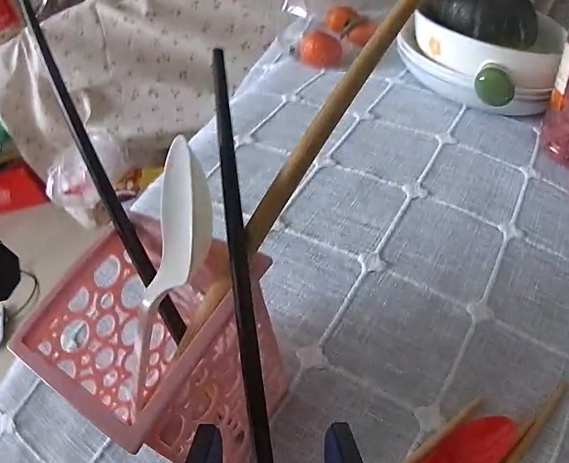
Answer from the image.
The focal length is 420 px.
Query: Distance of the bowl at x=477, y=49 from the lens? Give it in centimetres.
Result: 28.7 centimetres.
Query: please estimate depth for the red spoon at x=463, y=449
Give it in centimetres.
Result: 16.5 centimetres.
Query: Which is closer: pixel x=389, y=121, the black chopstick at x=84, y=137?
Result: The black chopstick at x=84, y=137.
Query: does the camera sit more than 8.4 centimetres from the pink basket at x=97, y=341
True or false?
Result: True.
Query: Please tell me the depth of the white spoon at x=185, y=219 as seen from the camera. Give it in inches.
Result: 5.0 inches.
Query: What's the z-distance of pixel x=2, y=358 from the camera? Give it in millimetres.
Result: 620 millimetres.
